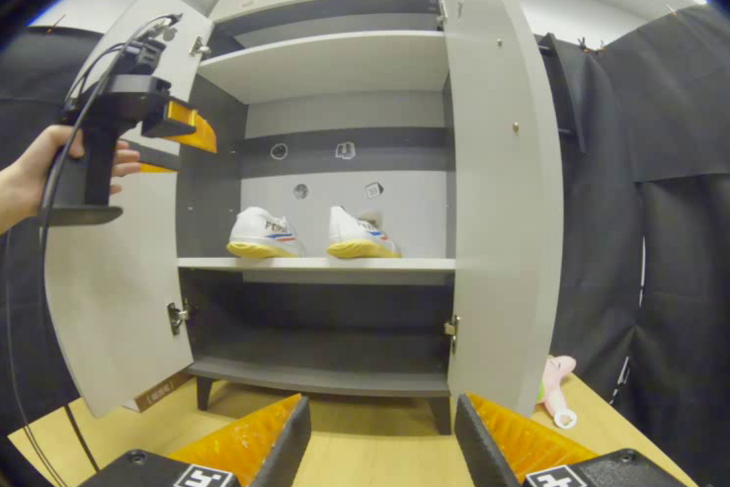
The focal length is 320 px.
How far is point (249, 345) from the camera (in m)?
0.580
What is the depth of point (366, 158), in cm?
67.3
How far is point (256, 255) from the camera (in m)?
0.430
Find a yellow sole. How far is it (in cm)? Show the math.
Pixel: (349, 249)
Edges: (327, 249), (387, 249)
Size in the image = 387 - 327 = 60 px
True size ≈ 8.5 cm
Distance = focal length × true size / size in the image = 320 × 8.5 / 60 = 45.3 cm
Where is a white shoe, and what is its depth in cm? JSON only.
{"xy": [265, 237], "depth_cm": 42.9}
